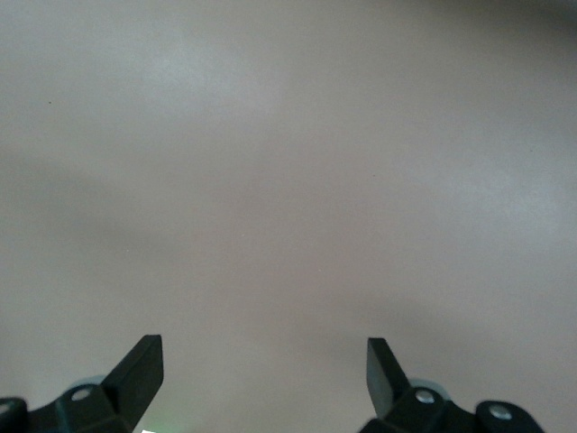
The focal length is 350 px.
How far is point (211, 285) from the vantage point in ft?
1.873

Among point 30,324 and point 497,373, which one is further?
point 30,324

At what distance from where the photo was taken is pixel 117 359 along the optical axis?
1.958 feet

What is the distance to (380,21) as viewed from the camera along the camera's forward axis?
1.670 ft

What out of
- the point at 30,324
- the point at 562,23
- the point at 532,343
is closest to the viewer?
the point at 562,23

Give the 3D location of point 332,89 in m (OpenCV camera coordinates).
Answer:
(0.063, -0.193, 0.524)

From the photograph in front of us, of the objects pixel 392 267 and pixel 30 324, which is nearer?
pixel 392 267

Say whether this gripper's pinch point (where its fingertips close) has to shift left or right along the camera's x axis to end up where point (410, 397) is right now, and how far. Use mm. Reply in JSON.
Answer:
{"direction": "right", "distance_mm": 47}

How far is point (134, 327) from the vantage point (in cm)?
58.8

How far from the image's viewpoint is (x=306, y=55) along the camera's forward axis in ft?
1.708

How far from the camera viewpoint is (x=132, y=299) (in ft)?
1.909

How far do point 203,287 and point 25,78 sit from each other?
0.436 metres

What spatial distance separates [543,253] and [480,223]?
0.352 ft

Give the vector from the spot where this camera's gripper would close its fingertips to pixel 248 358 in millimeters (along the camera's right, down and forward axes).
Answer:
(-60, 176, 418)

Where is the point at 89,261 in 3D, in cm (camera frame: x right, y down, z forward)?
(-33.6, 7.2, 57.8)

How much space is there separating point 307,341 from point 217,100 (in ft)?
1.345

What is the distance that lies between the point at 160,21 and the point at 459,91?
464mm

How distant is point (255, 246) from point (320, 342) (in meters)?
0.190

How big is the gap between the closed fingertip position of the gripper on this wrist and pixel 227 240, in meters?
0.408

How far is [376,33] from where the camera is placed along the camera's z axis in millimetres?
511

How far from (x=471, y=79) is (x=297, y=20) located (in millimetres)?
271

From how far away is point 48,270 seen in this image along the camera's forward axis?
23.01 inches

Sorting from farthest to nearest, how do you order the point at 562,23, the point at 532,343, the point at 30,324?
the point at 30,324 → the point at 532,343 → the point at 562,23

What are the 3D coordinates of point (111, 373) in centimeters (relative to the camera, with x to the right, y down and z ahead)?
(-6.2, 5.4, 11.9)

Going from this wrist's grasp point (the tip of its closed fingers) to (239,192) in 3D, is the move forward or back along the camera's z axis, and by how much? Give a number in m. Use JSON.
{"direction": "forward", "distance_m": 0.386}

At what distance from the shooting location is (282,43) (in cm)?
52.1
